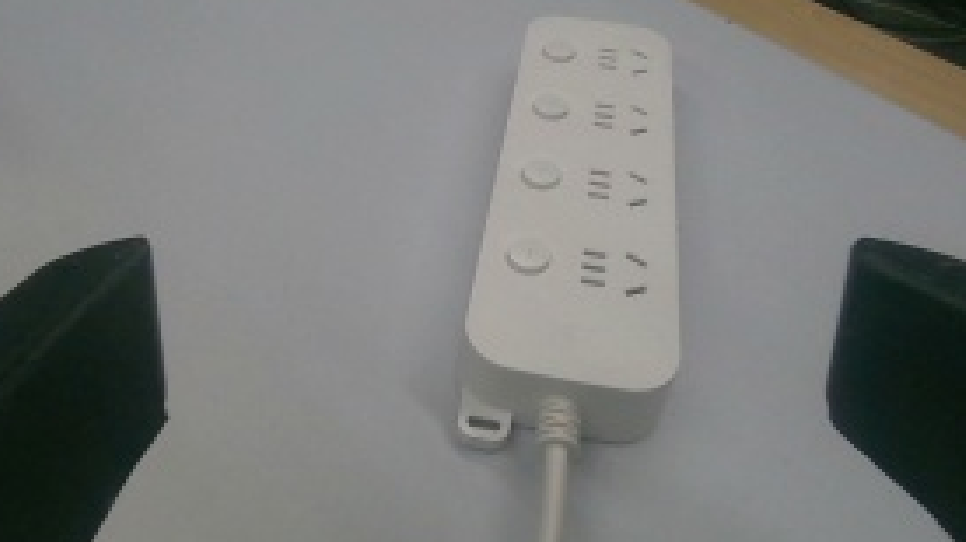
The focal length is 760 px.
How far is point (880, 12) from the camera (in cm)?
183.5
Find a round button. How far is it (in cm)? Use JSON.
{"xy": [530, 257], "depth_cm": 25.7}
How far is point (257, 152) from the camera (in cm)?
34.1
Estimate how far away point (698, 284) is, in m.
0.294
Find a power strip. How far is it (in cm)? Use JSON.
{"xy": [572, 316], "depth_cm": 24.2}
